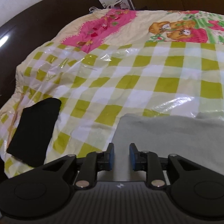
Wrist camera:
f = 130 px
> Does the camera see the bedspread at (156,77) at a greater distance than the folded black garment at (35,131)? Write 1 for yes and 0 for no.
0
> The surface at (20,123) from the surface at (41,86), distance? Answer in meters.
Roughly 0.214 meters
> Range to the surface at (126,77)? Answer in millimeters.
Roughly 378 millimeters
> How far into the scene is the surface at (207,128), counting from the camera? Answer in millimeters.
Roughly 149 millimeters
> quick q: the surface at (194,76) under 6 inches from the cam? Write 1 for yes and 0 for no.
0
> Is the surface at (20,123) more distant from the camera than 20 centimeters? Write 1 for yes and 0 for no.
1
